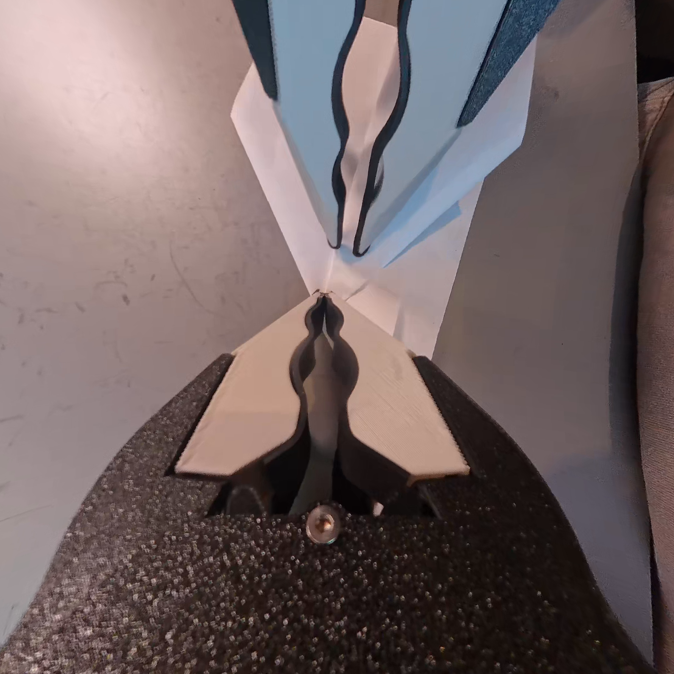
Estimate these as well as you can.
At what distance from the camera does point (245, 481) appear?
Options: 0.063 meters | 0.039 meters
0.063 meters
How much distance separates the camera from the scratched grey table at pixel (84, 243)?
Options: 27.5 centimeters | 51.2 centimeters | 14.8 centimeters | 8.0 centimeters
14.8 centimeters
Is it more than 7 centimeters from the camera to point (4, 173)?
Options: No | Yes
Yes
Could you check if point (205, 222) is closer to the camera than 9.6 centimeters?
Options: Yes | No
No
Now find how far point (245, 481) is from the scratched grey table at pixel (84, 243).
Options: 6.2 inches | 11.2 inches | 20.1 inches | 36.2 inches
6.2 inches
